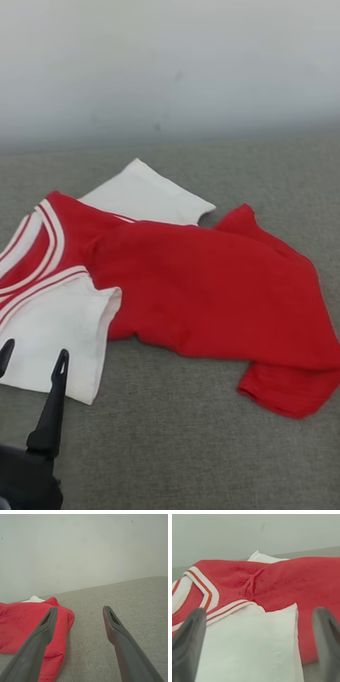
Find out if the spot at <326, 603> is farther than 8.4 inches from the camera yes
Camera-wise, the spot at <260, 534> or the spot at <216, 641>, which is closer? I'd say the spot at <216, 641>.
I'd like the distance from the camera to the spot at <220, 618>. I'd estimate 9.1 inches.
